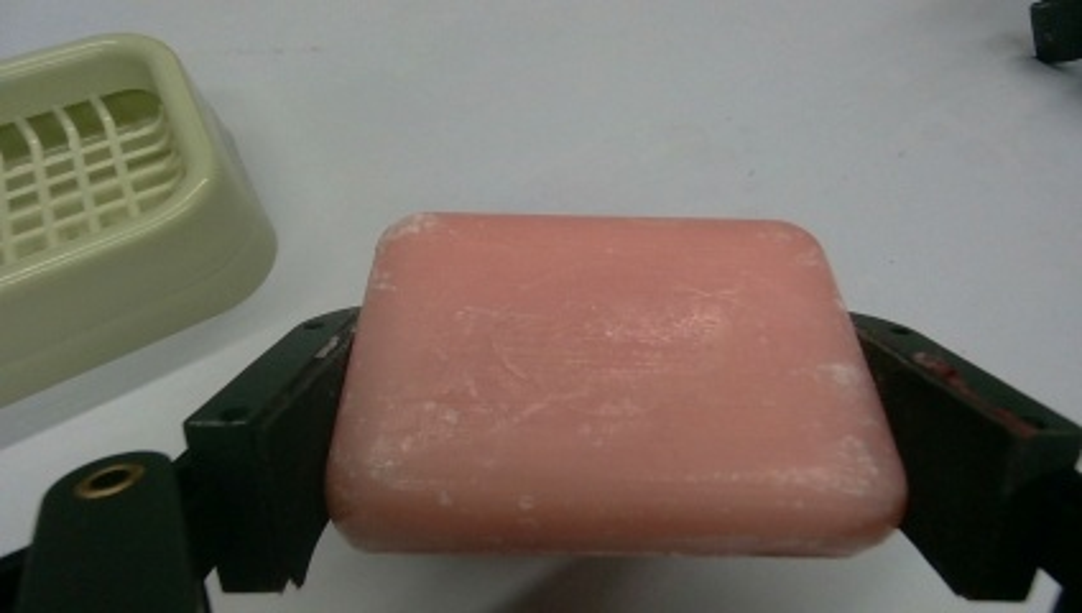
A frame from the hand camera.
Query: Report the longest visible dimension of the pink soap bar. (in millimetres) Leave out the unit.
Result: 70
Query: Could you tell me the width of the pink soap bar? (in millimetres) Leave out the unit.
Result: 48
Query: Which one is more distant from the lens: the pale green soap dish or the pink soap bar?
Result: pale green soap dish
